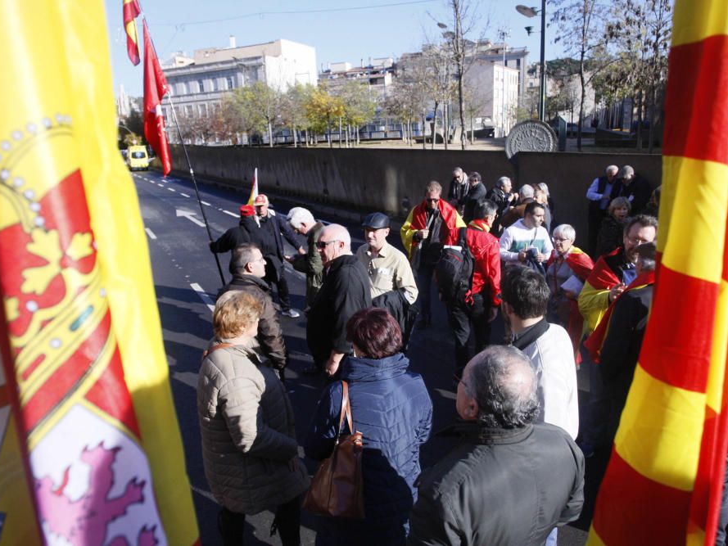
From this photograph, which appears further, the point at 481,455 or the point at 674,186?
the point at 481,455

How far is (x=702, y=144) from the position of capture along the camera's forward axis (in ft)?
3.64

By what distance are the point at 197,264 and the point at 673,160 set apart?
10651 millimetres

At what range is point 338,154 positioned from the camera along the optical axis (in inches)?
715

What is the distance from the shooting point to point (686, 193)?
1.14 m

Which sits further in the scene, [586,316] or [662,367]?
[586,316]

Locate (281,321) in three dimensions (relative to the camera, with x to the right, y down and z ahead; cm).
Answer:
(-108, 63, 743)

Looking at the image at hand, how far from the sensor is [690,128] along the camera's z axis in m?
1.12

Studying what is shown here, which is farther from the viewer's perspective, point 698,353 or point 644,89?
point 644,89

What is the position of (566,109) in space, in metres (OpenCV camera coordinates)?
(12.33, -10.00, 35.37)

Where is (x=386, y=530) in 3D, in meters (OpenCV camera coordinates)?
(0.09, 1.09, 2.42)

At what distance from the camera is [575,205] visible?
998 centimetres

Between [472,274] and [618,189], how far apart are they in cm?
445

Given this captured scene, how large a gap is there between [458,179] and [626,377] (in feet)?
22.8

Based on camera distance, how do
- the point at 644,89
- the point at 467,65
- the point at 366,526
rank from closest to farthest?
1. the point at 366,526
2. the point at 644,89
3. the point at 467,65

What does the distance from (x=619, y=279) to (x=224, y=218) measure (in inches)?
546

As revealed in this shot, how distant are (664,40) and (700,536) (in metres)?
15.8

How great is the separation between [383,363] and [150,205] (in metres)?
19.6

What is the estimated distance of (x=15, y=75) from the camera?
0.75 metres

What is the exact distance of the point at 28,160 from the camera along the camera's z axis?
2.55 ft

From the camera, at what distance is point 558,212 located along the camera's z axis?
1032cm

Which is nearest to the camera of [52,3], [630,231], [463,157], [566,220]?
[52,3]

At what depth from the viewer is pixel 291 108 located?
44004 millimetres
